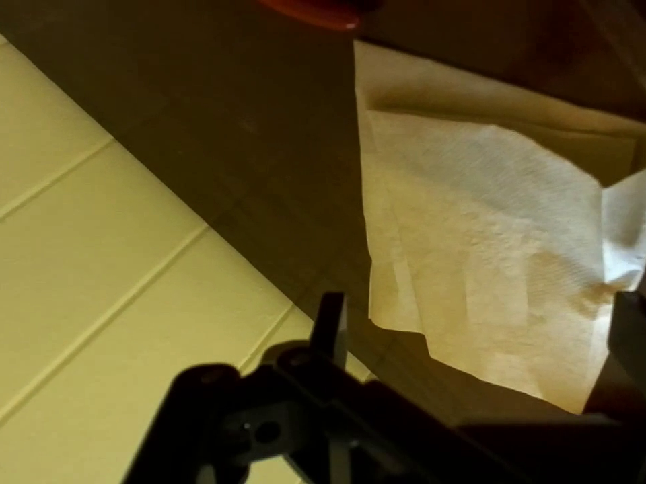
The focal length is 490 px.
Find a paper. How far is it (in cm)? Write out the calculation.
Location: (512, 210)
Edges: (363, 195), (639, 277)
Size in pixels = √((639 - 363)² + (277 - 195)²) = 288 px
True size ≈ 11.0 cm
Depth = focal length × true size / size in pixels = 490 × 11.0 / 288 = 18.7 cm
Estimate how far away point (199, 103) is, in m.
0.237
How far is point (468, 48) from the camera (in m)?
0.144
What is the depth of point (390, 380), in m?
0.353
